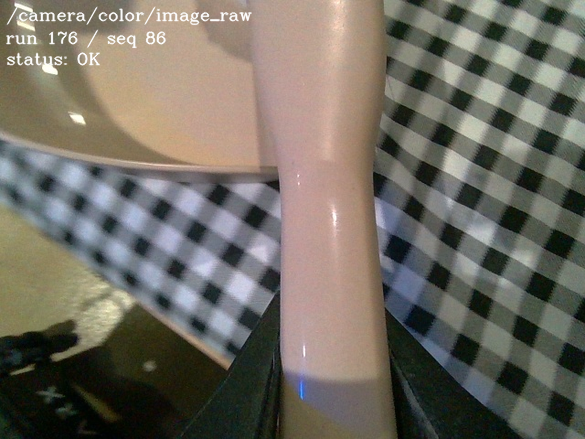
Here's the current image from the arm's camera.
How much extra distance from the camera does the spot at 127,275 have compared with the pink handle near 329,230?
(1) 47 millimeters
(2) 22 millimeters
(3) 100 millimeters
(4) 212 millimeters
3
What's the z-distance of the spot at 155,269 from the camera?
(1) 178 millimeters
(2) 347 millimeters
1
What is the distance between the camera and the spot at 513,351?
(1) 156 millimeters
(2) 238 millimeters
1
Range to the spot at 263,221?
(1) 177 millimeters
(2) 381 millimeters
1
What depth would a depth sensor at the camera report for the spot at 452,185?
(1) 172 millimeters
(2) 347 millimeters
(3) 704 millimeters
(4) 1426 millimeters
1
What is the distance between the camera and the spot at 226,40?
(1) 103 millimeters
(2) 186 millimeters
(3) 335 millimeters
2
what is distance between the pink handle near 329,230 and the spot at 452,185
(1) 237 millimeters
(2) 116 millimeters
2
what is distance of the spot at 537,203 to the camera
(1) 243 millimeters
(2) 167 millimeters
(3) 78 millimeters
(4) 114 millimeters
2
